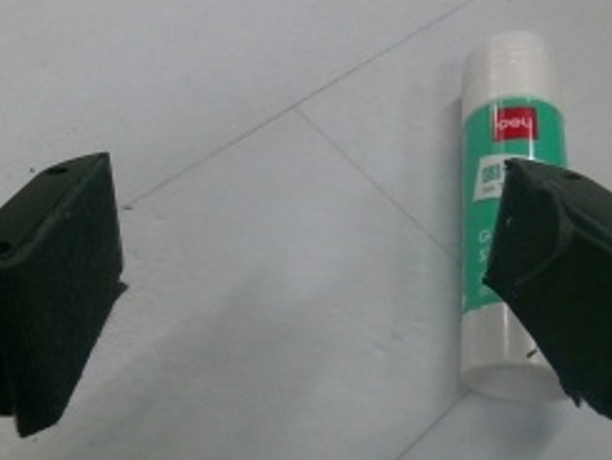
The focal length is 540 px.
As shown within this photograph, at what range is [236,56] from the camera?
17.8 centimetres

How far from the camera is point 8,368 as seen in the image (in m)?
0.07

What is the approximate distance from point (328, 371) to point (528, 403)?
0.154 ft

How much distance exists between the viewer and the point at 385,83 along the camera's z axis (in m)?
0.18

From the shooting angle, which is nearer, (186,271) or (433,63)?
(186,271)

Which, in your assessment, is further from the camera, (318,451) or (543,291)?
(318,451)

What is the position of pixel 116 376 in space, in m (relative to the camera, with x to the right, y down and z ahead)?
(-0.044, 0.034, 0.123)

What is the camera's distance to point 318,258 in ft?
0.47

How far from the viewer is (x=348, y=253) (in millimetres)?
145

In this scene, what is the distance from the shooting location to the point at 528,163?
0.318 feet

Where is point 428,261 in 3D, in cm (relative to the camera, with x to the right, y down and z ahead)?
(3.2, 0.8, 14.5)

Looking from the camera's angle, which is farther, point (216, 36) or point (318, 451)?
point (216, 36)

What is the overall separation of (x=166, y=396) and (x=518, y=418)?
8.1 cm

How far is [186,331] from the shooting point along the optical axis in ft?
0.43

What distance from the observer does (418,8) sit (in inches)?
7.69

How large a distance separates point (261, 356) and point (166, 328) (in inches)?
0.95

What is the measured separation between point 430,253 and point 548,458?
5.5 centimetres

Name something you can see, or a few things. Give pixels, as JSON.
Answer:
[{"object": "glue stick", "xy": [480, 228]}]
